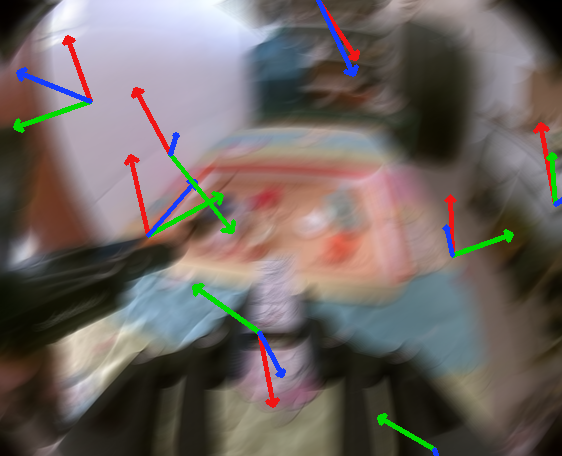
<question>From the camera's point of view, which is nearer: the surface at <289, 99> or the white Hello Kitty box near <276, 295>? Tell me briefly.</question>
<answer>The white Hello Kitty box near <276, 295>, it seems.</answer>
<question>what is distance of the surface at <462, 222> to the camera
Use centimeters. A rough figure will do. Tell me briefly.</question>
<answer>About 102 cm.</answer>
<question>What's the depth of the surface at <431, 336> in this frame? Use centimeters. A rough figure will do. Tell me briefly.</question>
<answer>The camera is 15 cm from the surface at <431, 336>.</answer>
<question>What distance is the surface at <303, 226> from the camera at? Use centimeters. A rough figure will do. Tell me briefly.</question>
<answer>The camera is 27 cm from the surface at <303, 226>.</answer>
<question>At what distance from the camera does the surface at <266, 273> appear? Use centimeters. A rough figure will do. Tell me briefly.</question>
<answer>13 cm or so.</answer>
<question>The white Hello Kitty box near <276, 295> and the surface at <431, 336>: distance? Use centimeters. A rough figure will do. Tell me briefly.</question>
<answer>~16 cm</answer>
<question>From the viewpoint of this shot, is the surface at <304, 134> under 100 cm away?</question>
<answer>Yes.</answer>
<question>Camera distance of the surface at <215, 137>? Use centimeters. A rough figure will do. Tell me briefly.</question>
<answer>I'd say 60 cm.</answer>
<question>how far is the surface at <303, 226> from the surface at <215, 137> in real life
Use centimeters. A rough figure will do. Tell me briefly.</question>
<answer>Roughly 50 cm in a straight line.</answer>
